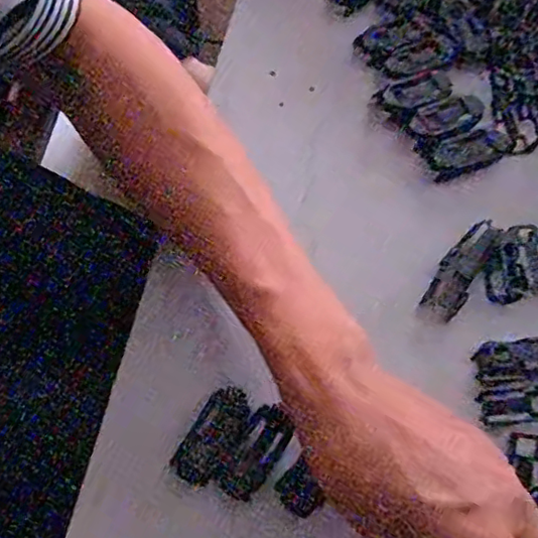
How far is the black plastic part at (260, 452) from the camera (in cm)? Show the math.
Endpoints: (283, 408), (233, 499)
True size ≈ 5.3 cm
Apparent size = √((283 − 233)² + (499 − 408)²) = 104 px
Focal length ≈ 600 px
Depth = focal length × true size ÷ apparent size = 600 × 5.3 ÷ 104 = 30.6 cm
